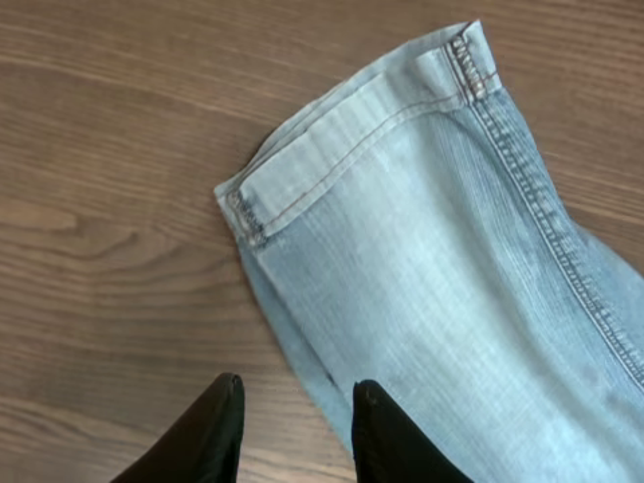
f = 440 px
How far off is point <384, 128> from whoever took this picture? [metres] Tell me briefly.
0.297 meters from the camera.
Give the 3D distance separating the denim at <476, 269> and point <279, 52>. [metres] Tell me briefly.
Looks like 0.198 meters.
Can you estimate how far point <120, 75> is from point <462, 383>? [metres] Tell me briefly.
About 0.307 meters apart.
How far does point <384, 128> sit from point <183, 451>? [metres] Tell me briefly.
Straight line: 0.267 meters.
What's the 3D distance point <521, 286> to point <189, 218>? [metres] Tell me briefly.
Roughly 0.231 meters.
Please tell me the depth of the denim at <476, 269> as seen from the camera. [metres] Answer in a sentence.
I'd say 0.305 meters.
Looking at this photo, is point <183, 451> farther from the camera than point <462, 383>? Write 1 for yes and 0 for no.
0
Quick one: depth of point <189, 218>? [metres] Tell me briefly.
Maybe 0.281 meters.
